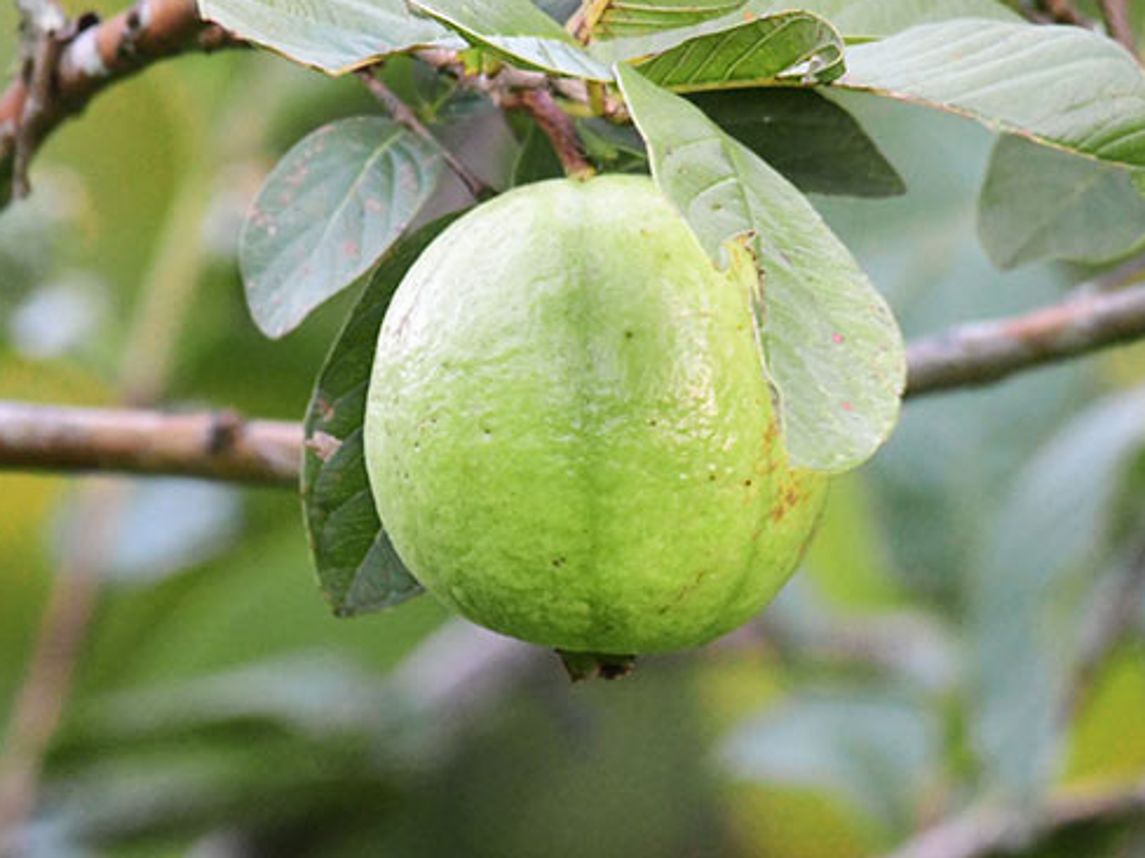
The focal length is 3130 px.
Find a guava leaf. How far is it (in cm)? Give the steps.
Position in the image: (791, 284)
Edge pixels: (627, 69), (881, 444)
Size in pixels = sqrt((881 - 627)^2 + (444 - 69)^2) = 453 px
Real size ≈ 7.4 cm
Distance = focal length * real size / size in pixels = 3130 * 7.4 / 453 = 51.1 cm
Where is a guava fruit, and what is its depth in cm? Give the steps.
Position in the image: (580, 425)
Edge pixels: (482, 205), (688, 645)
Size in pixels = sqrt((688 - 482)^2 + (645 - 205)^2) = 486 px
Real size ≈ 8.3 cm
Distance = focal length * real size / size in pixels = 3130 * 8.3 / 486 = 53.5 cm
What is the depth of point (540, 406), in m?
0.531
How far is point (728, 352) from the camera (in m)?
0.540
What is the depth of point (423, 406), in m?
0.536
